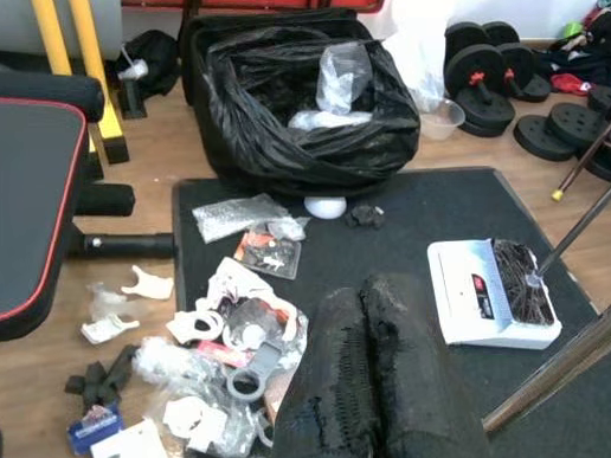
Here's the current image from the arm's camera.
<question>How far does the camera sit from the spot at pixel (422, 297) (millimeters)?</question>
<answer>The spot at pixel (422, 297) sits about 84 mm away.</answer>
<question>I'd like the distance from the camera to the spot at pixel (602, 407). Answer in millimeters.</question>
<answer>I'd estimate 846 mm.</answer>
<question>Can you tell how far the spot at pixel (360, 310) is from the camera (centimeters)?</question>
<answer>Somewhere near 8.3 cm.</answer>
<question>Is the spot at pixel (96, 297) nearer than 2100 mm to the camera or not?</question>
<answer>yes</answer>
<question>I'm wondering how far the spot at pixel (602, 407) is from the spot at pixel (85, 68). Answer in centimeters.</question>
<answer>About 130.4 cm.</answer>
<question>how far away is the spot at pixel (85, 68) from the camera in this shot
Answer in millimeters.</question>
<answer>The depth is 1138 mm.</answer>
